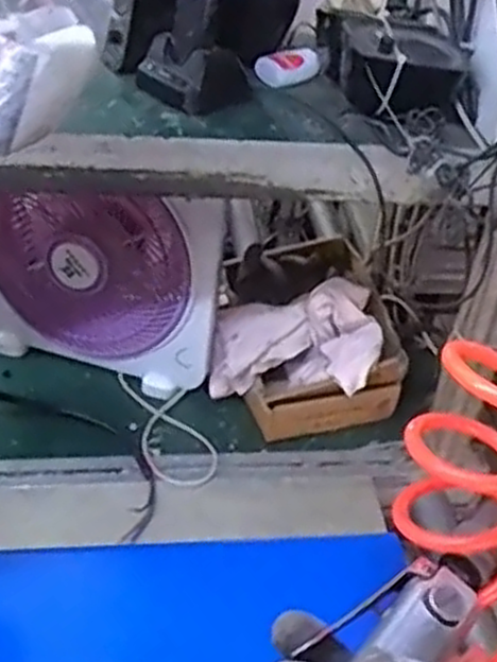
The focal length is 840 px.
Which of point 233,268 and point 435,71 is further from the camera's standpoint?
point 233,268

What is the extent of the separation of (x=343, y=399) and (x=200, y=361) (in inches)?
7.22

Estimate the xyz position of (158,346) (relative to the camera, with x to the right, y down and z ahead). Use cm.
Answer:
(-11.1, 1.8, 104.2)

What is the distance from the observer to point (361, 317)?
100.8 centimetres

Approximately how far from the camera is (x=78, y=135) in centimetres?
73.6

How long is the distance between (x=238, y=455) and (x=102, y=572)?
0.512 meters

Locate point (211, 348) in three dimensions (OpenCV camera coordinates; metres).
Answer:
(-0.045, 0.021, 1.048)

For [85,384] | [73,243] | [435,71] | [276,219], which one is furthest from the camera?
[276,219]

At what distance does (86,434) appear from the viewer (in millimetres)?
997

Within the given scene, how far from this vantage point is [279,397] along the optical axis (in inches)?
39.48

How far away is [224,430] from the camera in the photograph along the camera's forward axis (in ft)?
3.417

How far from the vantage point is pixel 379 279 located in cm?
119.4

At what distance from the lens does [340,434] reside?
1.035m

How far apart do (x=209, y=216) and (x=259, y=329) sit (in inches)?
6.43

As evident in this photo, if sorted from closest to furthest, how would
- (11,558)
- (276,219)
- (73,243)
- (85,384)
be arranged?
(11,558)
(73,243)
(85,384)
(276,219)

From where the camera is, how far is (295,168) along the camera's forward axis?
2.538ft

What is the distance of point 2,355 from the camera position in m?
1.120

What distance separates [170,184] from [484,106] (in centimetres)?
32.3

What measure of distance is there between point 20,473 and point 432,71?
0.610 m

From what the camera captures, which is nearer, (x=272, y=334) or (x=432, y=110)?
(x=432, y=110)

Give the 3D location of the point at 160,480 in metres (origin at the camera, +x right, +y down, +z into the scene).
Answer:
(-0.098, 0.168, 0.953)

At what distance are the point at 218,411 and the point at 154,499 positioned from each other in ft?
0.541

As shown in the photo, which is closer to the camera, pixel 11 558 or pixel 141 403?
pixel 11 558
